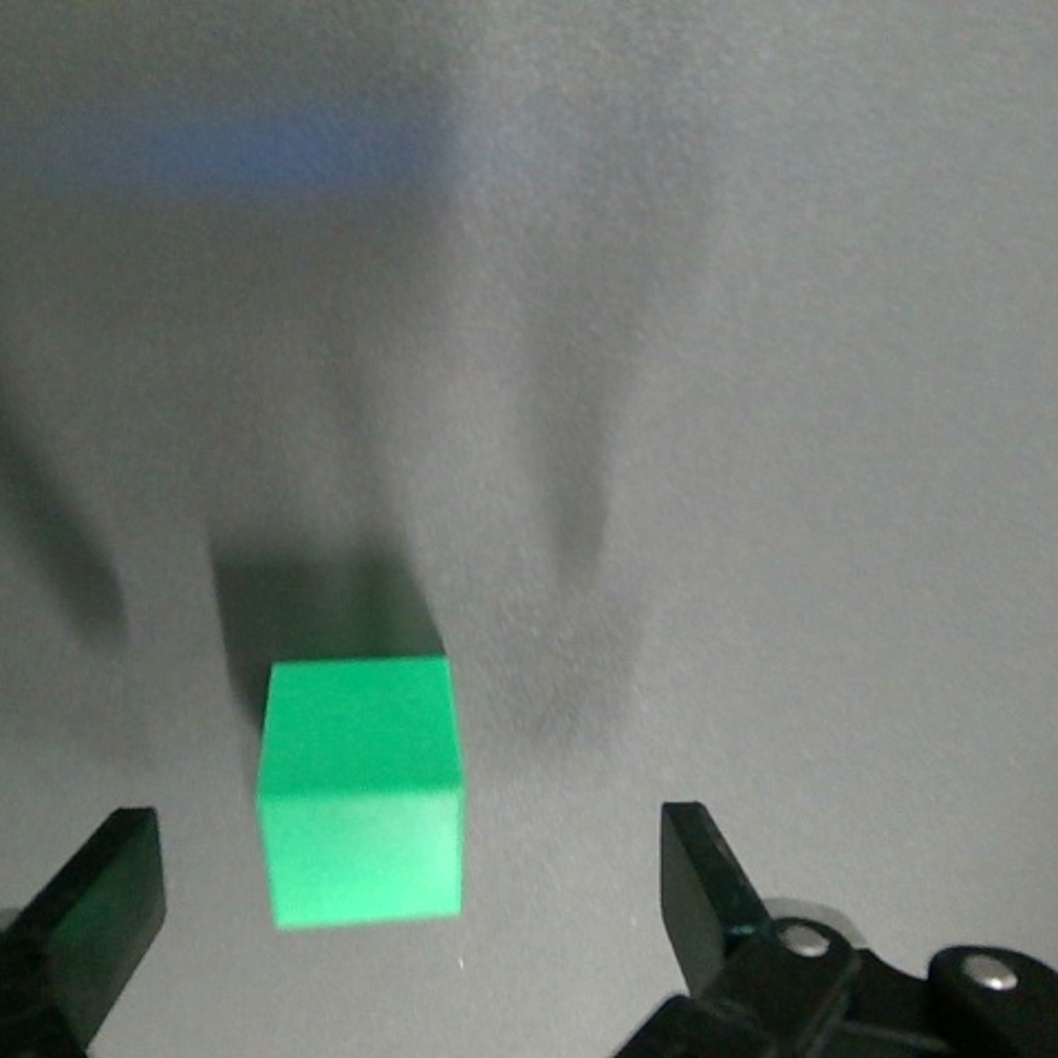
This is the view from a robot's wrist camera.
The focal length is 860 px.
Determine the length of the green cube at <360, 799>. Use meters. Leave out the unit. 0.046
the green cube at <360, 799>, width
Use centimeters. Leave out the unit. 3.2
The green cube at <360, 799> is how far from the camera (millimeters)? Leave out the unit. 137
